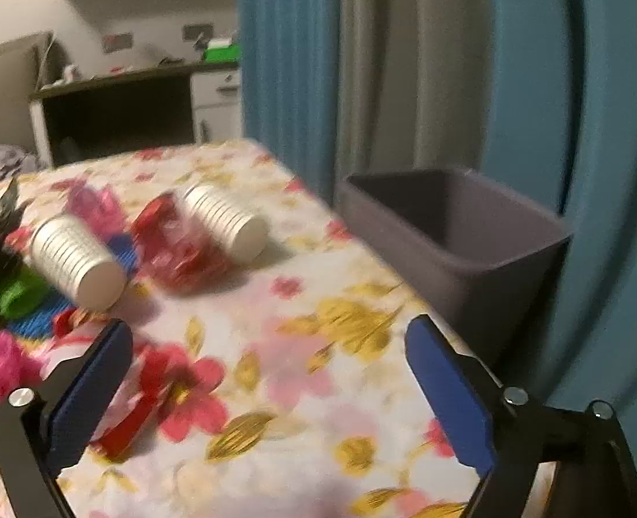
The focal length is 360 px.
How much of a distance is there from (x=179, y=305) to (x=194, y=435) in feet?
0.418

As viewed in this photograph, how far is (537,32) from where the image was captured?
1.025 ft

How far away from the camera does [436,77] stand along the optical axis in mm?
462

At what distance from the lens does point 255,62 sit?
3.712 feet

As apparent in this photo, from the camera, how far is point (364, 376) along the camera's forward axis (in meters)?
0.238

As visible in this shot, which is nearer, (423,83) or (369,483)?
(369,483)

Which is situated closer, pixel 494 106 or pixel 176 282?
pixel 176 282

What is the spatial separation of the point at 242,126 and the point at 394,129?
3.406 feet

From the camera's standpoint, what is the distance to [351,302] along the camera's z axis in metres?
0.306

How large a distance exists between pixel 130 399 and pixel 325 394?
12.3 cm

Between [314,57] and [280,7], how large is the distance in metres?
0.312

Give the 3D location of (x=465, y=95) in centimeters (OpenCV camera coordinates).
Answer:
(22.6, -23.4, 46.0)

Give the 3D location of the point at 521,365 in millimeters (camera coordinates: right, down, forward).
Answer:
(283, 150, 422)

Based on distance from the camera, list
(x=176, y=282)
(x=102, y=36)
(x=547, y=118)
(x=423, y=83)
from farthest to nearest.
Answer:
(x=102, y=36), (x=423, y=83), (x=547, y=118), (x=176, y=282)

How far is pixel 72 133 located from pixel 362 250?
170.4 cm

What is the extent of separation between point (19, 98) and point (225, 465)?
1874mm

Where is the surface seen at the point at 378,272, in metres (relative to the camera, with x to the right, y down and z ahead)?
(0.059, 0.013, 0.345)

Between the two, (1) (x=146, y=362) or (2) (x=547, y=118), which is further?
(2) (x=547, y=118)

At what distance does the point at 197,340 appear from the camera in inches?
10.07

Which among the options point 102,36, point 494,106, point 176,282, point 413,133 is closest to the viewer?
point 176,282

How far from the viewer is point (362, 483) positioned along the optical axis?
0.170 meters

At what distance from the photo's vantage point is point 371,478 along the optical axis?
17.3cm

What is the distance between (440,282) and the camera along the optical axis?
0.299 m
